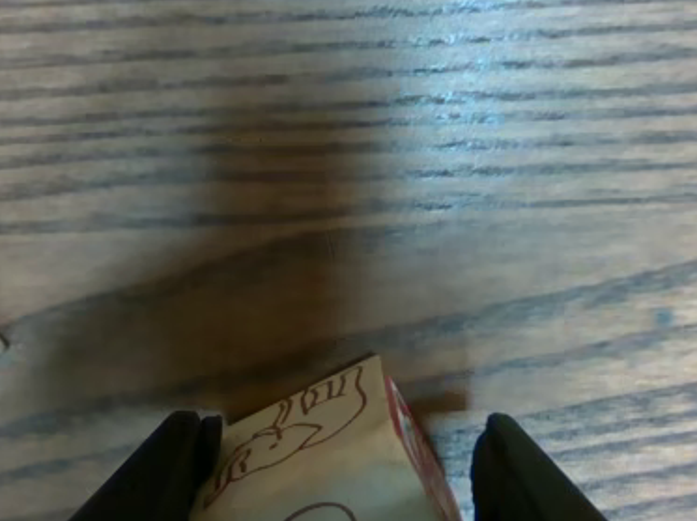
Distance of the cube near (327, 497) from the gripper fingertips?
Answer:
19 mm
